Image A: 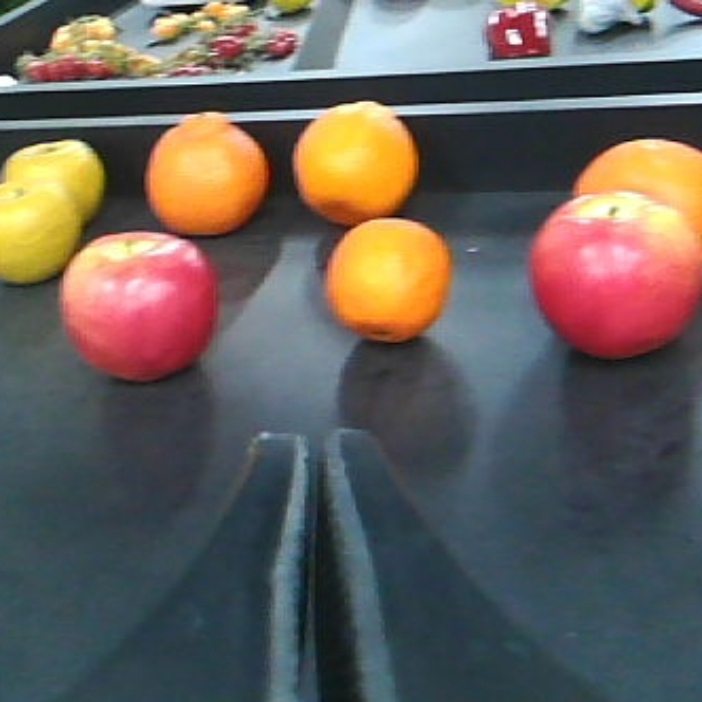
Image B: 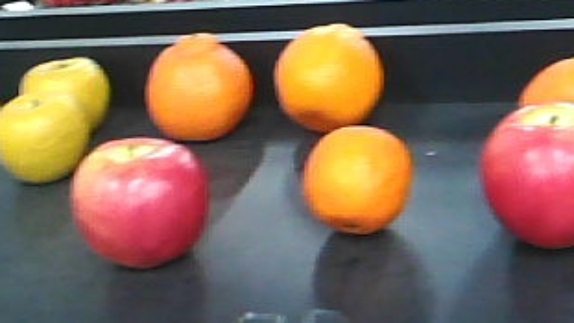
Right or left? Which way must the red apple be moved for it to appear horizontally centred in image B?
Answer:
Right.
